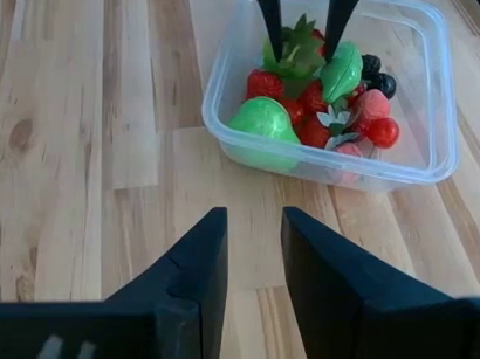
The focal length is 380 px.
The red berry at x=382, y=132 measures 2.5 cm across.
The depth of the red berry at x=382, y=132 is 30.6 cm.
